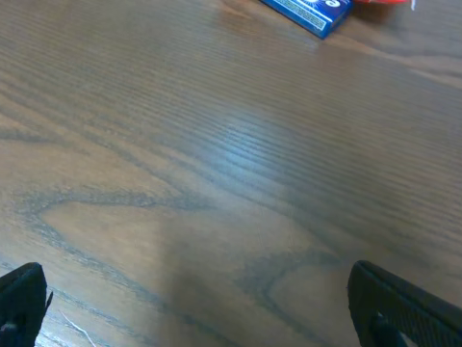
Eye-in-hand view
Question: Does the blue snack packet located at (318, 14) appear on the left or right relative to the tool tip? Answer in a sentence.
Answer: Relative to the gripper, the blue snack packet located at (318, 14) is on the right.

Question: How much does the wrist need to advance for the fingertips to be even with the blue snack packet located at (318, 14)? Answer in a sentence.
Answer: Ignoring sideways offset, the blue snack packet located at (318, 14) is ahead of the fingertips along the gripper's axis by 21.5 cm.

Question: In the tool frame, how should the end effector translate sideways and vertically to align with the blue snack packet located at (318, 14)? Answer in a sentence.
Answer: In the gripper's own frame, pointing the fingers straight at the blue snack packet located at (318, 14) calls for a shift of 10.2 cm to the right and 8.3 cm up.

